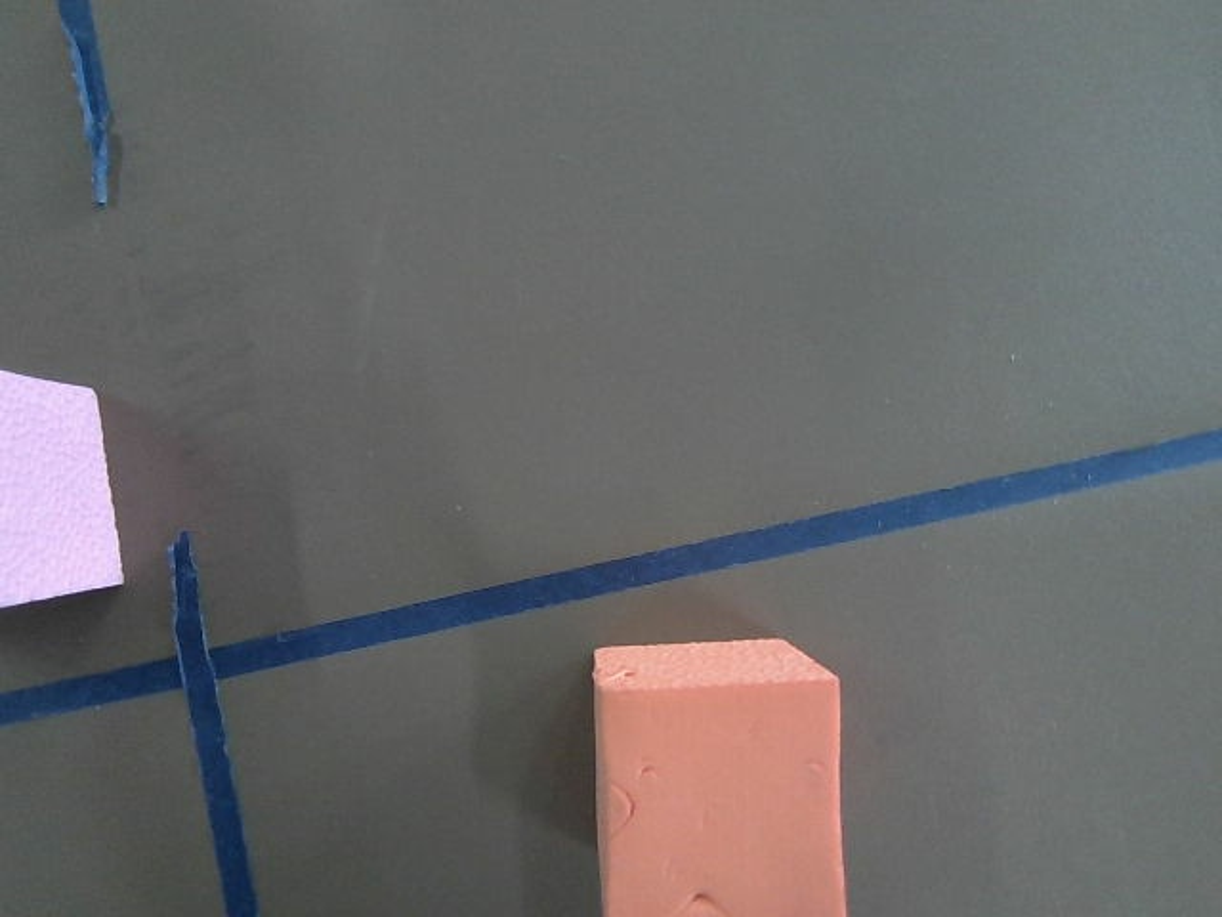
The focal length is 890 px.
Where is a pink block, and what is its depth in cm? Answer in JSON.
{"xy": [58, 511], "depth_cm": 24.1}
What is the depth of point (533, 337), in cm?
27.9
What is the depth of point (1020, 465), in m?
0.284
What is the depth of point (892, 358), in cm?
28.3
